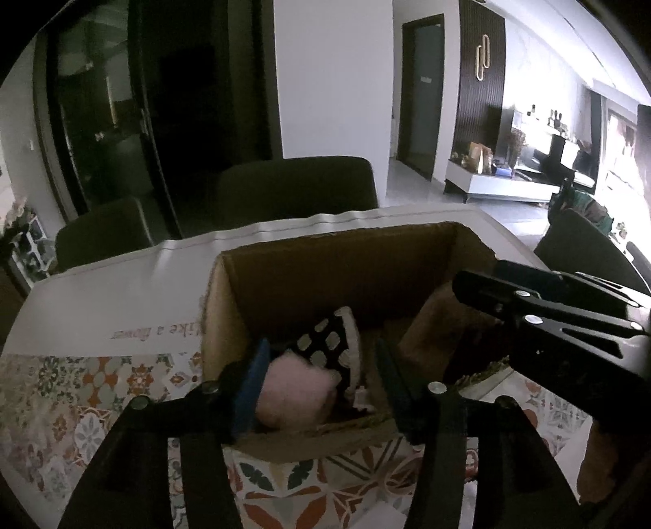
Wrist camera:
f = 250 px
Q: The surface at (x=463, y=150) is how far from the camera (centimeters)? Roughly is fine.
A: approximately 207cm
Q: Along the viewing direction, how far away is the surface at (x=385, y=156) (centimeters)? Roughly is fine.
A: approximately 129cm
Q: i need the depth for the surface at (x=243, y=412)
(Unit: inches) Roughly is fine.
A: approximately 3in
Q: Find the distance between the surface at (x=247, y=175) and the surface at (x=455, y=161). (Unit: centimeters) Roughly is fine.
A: approximately 234cm
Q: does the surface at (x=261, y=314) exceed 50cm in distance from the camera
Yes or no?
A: no
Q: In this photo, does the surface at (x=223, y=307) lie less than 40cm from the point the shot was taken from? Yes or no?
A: yes
